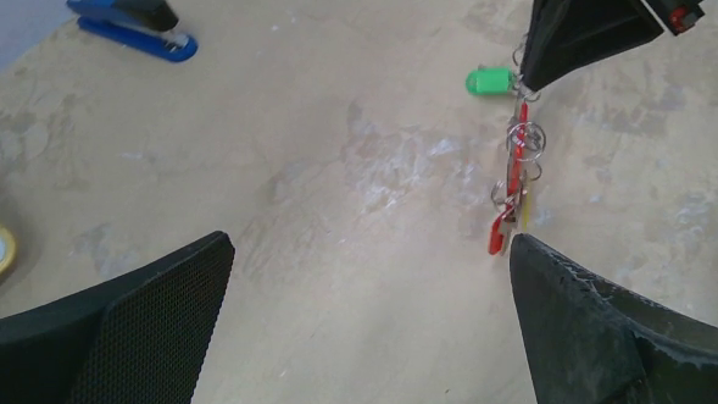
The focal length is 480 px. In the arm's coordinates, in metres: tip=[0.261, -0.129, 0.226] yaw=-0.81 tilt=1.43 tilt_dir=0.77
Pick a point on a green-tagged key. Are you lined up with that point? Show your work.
Green-tagged key: at (485, 81)
Where the gripper would land if lowered vertically: (410, 378)
Error right in the image ≈ 0.078 m
Error up in the image ≈ 0.247 m
Image right, in the arm's axes = (cos(yaw), sin(yaw)) = (cos(-0.81), sin(-0.81)) = (0.689, -0.724)
Image up, in the arm's axes = (-sin(yaw), cos(yaw)) = (0.724, 0.689)
Move = error right × image right + error up × image up = 0.078 × (0.689, -0.724) + 0.247 × (0.724, 0.689) = (0.233, 0.114) m
Target = tip + move = (0.261, -0.129) + (0.233, 0.114) = (0.494, -0.015) m
Distance to move = √(0.233² + 0.114²) = 0.259 m
Lined up (within 0.02 m)? 0.259 ≥ 0.02, so no
